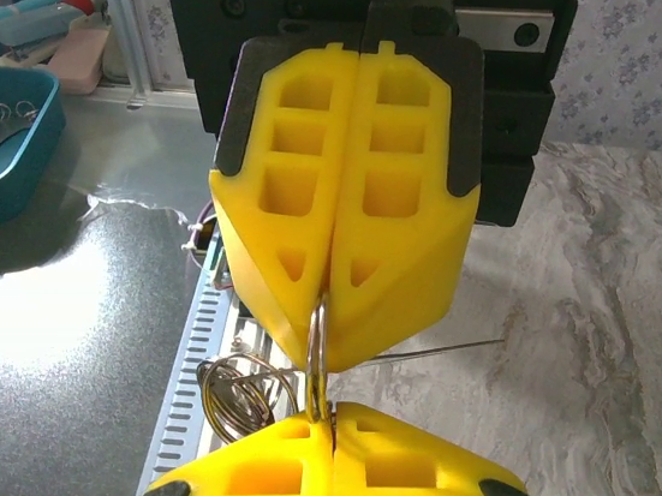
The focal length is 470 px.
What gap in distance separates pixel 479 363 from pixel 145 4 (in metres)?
0.63

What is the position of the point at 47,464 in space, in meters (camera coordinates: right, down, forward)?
(-0.228, 0.174, 0.371)

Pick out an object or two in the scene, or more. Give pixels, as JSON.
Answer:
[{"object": "keyring", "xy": [320, 329]}]

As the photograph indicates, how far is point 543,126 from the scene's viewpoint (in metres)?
0.13

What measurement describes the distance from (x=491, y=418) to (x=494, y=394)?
0.94 inches

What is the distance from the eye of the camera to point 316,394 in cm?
8.2

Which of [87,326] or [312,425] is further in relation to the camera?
[87,326]

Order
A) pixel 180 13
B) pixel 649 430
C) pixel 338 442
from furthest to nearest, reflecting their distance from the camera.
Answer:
pixel 649 430 > pixel 180 13 > pixel 338 442

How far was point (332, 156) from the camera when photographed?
88 millimetres

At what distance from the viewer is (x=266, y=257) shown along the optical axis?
0.08 meters

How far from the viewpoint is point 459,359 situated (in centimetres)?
45.8

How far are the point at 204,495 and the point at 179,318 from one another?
430 millimetres

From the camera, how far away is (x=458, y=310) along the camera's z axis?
1.627ft

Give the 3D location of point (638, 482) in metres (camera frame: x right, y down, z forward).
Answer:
(0.260, 0.199, 0.393)

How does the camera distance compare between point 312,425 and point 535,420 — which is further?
point 535,420

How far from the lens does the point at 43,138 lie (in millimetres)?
566

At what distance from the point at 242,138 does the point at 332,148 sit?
18 millimetres

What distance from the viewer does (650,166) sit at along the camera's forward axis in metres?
0.69
